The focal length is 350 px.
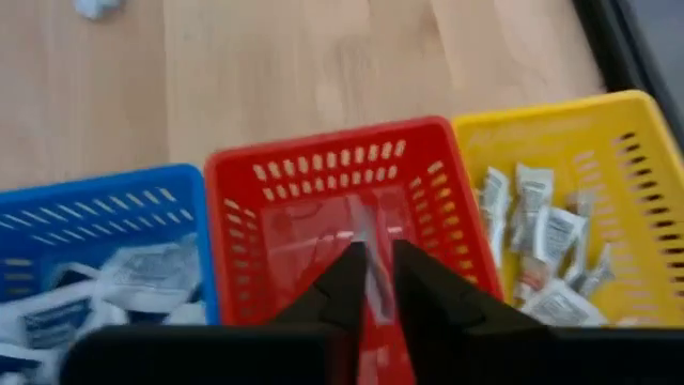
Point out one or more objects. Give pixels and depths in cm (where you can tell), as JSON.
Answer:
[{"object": "red bin", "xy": [342, 203], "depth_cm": 20.3}, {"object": "thin pale sachet", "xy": [371, 262]}, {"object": "yellow bin", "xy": [556, 160], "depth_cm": 21.7}]

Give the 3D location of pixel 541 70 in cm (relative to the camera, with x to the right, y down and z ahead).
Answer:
(14.1, -8.9, 24.4)

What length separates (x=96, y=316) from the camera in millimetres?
161

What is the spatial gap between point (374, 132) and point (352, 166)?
0.088ft

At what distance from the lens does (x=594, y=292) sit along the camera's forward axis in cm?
19.3

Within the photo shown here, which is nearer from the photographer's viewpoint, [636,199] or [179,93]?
[636,199]

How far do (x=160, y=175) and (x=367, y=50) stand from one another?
0.522ft

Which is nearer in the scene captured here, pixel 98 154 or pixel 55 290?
pixel 55 290

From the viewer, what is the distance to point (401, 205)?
0.205 metres

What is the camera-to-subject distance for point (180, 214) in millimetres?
178

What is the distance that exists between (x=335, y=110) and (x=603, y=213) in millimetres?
173

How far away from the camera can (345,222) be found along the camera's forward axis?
20.0 centimetres

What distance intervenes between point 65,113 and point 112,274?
111 millimetres

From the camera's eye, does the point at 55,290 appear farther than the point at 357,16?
No

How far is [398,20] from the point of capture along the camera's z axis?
0.806ft

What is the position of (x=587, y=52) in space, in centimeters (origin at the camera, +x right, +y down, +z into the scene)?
(17.9, -10.4, 25.1)

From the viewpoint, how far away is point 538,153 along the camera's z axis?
21.1cm

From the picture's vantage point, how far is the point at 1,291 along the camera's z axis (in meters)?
0.159
